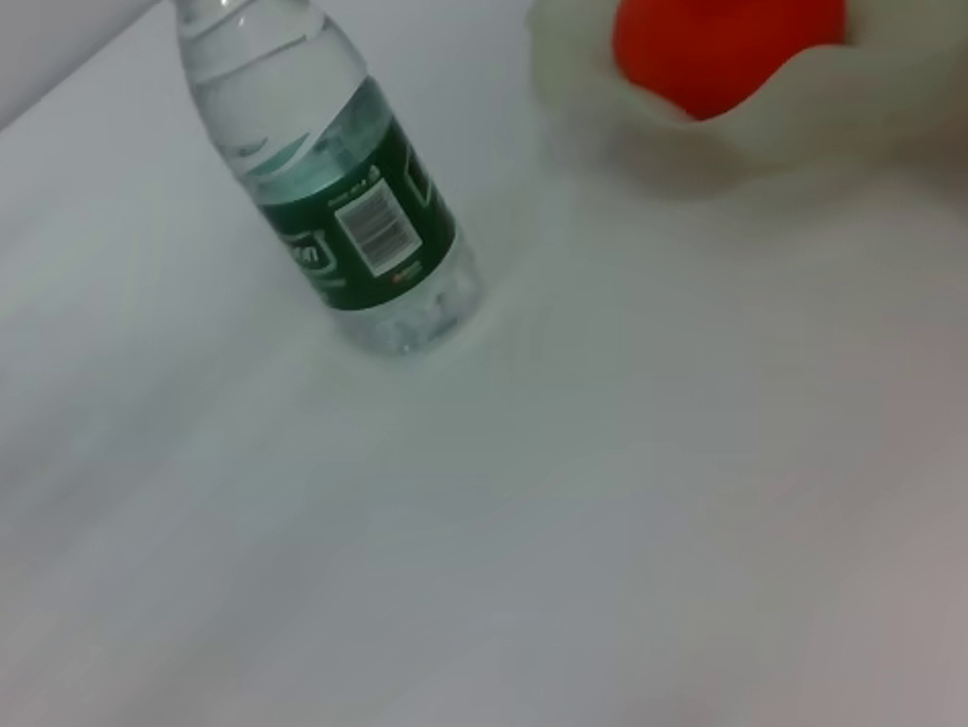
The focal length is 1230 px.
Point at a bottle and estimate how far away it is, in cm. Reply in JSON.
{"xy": [293, 109], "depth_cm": 40.8}
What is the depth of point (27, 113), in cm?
90.8
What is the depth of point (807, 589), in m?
0.316
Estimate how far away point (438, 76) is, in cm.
63.2
